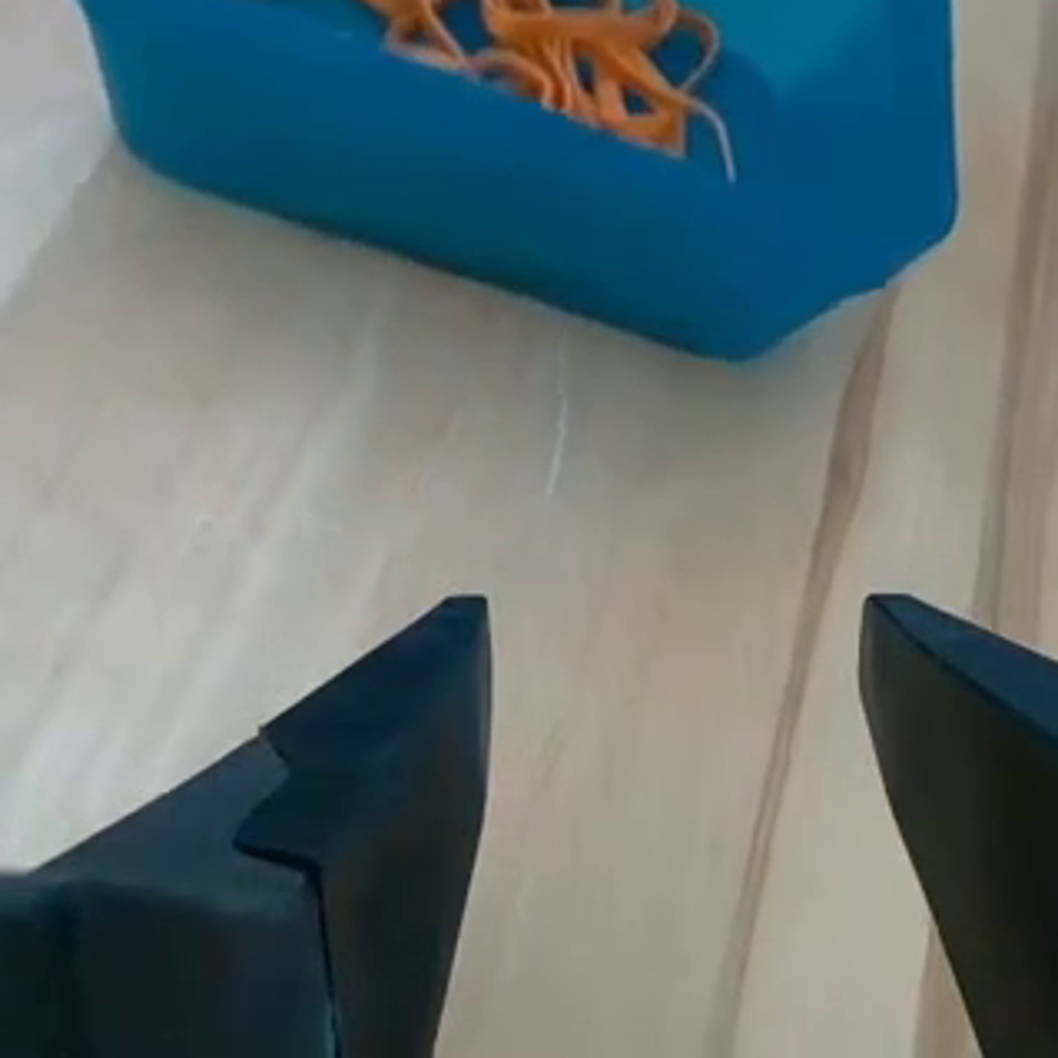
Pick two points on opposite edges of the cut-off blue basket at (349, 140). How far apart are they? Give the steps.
Actual size ≈ 18.2 cm
Opposite edges: (114, 111), (950, 111)
Apparent size = 950 - 114 = 836 px
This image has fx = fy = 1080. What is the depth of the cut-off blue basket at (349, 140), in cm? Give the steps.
Distance = focal length * actual size / apparent size = 1080 * 18.2 / 836 = 23.5 cm
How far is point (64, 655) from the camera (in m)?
0.197
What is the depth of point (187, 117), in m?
0.217
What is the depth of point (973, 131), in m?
0.349
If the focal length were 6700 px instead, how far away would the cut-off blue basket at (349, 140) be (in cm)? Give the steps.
Distance = focal length * actual size / apparent size = 6700 * 18.2 / 836 = 145.9 cm
